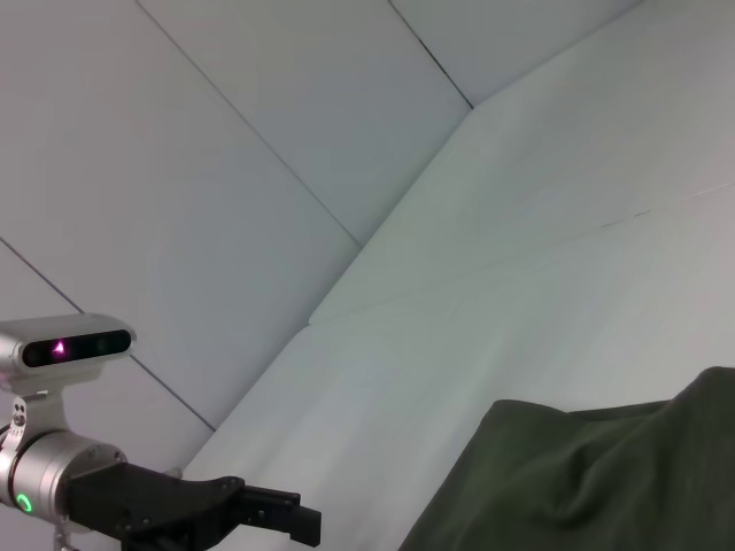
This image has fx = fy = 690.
The estimated depth of point (577,532) from the camera is 12.0 inches.
The estimated depth of point (463,61) from the camera is 51.2 inches.
The estimated depth of point (176,532) from the camera is 15.1 inches.
